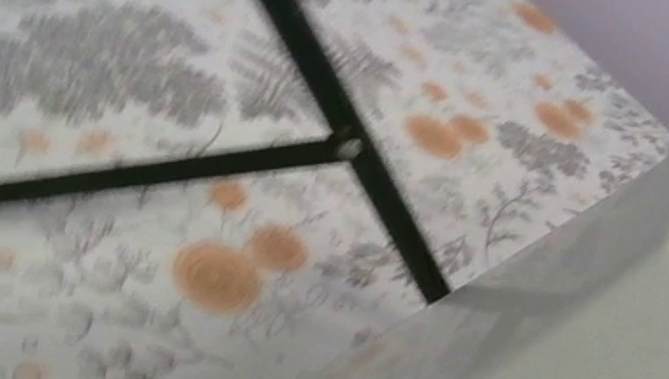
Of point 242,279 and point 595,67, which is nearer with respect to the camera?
point 242,279

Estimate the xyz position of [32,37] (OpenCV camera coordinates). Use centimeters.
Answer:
(-15.8, -7.8, 40.8)

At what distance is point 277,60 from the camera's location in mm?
493

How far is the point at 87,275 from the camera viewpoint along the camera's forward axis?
1.026ft

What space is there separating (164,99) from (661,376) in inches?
13.00

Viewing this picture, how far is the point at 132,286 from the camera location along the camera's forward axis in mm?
318

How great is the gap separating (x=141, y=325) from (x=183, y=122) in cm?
13.6

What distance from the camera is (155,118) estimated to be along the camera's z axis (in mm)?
402

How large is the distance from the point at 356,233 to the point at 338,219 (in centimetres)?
1.2

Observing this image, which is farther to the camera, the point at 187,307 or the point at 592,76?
the point at 592,76

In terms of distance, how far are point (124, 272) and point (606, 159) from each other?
0.408 meters

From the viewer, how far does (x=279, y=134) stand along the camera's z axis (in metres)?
0.437

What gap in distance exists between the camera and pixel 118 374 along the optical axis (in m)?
0.286

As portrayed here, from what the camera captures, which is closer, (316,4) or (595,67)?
(316,4)

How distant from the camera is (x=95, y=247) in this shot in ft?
1.069

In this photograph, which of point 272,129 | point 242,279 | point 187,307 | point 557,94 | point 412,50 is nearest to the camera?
point 187,307

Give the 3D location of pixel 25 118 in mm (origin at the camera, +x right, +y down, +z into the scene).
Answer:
(-145, -32, 362)

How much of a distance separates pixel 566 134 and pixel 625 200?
45.8 centimetres

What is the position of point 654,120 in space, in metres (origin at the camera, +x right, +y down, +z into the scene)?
(0.289, -0.061, 0.691)

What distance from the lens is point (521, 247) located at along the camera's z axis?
1.507 ft

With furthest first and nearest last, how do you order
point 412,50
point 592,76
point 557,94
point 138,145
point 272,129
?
point 592,76 > point 557,94 > point 412,50 > point 272,129 > point 138,145

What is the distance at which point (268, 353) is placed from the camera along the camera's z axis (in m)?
0.324

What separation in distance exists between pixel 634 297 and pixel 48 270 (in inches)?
9.59
